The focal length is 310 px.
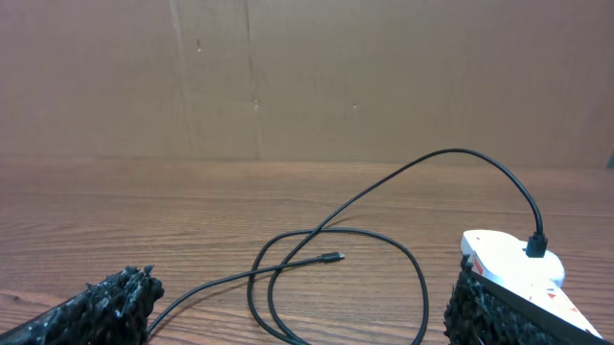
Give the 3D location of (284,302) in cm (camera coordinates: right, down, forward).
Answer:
(-2.0, 13.4, 31.7)

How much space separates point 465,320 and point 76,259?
0.455m

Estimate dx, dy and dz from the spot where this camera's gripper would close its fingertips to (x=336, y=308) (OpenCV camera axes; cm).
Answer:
(3.2, 10.1, 21.4)

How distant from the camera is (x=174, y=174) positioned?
1.981 ft

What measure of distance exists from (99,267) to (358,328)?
311mm

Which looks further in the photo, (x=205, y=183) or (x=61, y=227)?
(x=205, y=183)

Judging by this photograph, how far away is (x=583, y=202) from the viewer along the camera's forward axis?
46.5 centimetres

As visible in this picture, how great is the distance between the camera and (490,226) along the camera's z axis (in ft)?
1.375

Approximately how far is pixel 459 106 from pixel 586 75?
0.201 m

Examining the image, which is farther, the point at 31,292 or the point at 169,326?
the point at 31,292

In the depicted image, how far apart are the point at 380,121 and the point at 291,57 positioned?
0.204 metres

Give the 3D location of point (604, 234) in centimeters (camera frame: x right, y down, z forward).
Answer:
(38.5, 8.1, 39.6)

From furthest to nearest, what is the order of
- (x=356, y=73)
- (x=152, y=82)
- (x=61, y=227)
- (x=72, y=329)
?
(x=152, y=82)
(x=356, y=73)
(x=61, y=227)
(x=72, y=329)

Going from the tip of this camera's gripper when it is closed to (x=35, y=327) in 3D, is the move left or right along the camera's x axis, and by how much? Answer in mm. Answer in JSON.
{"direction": "left", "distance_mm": 52}

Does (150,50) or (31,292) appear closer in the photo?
(31,292)

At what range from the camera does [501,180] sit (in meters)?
0.535

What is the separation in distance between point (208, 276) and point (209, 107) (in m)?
0.375

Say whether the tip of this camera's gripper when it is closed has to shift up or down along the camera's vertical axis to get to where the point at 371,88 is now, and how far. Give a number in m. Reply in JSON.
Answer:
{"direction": "up", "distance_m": 0.186}

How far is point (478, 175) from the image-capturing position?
0.554 meters

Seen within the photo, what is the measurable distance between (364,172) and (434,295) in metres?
0.293

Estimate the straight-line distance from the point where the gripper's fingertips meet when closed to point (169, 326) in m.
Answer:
0.264

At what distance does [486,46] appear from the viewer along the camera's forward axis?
518 millimetres

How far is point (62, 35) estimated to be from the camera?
0.604 m

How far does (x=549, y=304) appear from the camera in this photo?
0.269m

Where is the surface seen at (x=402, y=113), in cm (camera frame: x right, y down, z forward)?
(18.3, -10.8, 58.0)

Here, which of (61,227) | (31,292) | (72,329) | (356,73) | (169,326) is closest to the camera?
(72,329)

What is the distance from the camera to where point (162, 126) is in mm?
654
